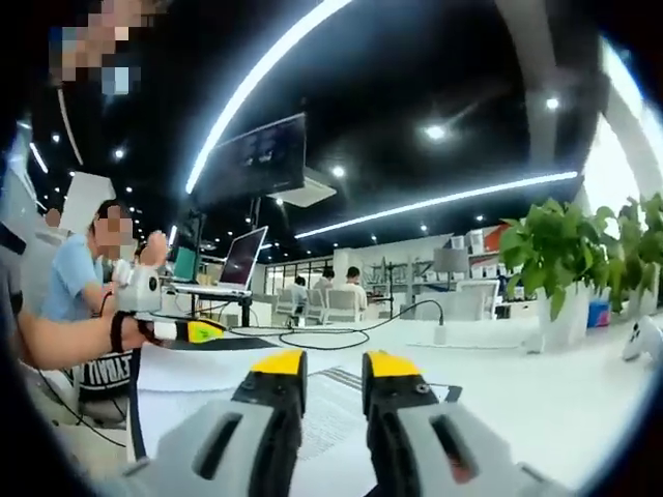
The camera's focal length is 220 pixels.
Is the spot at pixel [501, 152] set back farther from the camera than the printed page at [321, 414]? Yep
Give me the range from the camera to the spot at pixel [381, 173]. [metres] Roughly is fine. 3.56 metres
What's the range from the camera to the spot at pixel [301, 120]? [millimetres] 775 millimetres
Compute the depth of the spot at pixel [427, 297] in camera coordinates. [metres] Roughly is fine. 1.34 metres
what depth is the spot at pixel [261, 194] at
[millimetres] 818 millimetres
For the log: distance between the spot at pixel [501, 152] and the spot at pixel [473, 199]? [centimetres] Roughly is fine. 161 centimetres
